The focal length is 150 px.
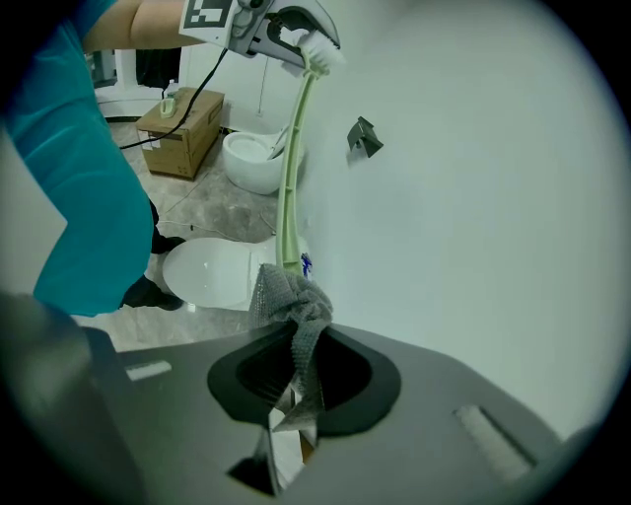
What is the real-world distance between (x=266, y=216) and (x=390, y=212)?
1125 mm

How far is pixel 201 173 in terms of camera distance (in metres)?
1.124

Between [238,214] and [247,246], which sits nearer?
[247,246]

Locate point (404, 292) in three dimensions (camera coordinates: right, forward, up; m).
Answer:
(0.305, 0.443, -0.138)

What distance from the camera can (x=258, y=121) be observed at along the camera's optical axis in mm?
1282

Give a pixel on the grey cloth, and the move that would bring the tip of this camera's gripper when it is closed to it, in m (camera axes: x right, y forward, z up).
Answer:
[291, 308], offset (-0.009, -0.003, 0.012)

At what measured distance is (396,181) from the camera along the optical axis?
519mm

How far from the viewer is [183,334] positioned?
74.7 cm

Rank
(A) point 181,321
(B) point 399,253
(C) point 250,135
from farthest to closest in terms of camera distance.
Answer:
1. (C) point 250,135
2. (A) point 181,321
3. (B) point 399,253

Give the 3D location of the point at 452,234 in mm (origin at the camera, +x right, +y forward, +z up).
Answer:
(400, 337, 49)

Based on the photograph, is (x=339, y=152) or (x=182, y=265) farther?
(x=339, y=152)

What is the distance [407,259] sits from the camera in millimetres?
454

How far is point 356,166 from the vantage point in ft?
2.410

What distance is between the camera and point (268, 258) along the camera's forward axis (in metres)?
0.765

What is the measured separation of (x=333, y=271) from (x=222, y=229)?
98.1 centimetres

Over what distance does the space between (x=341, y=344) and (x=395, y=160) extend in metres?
0.710

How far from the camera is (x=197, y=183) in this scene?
3.583 feet

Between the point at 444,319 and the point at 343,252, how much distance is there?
1.678 ft
